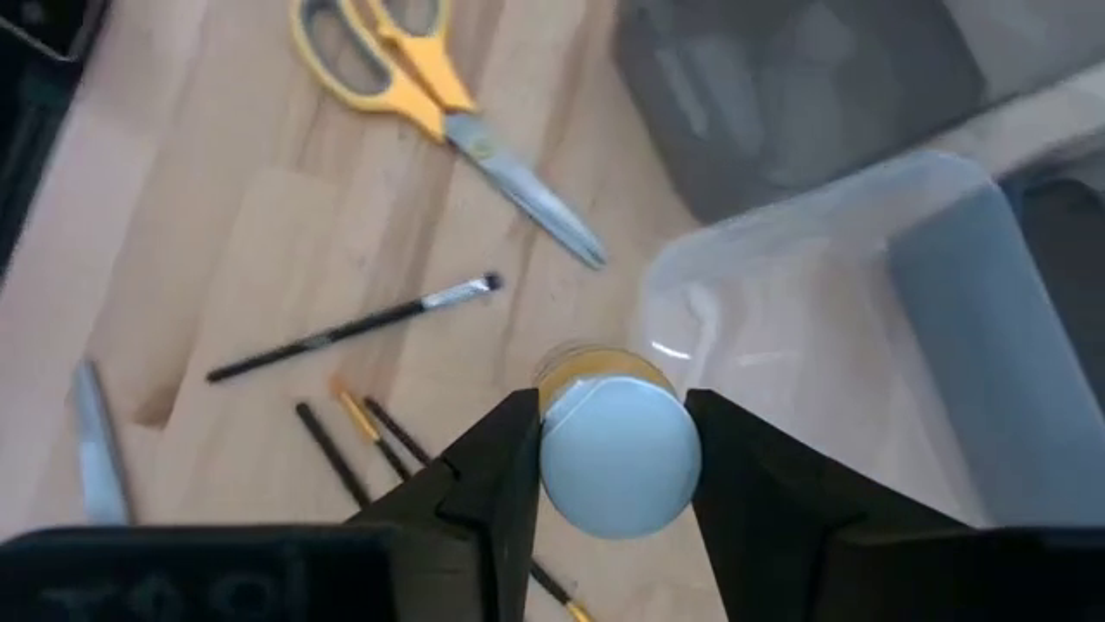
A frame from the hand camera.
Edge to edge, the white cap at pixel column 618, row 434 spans 2.6 centimeters.
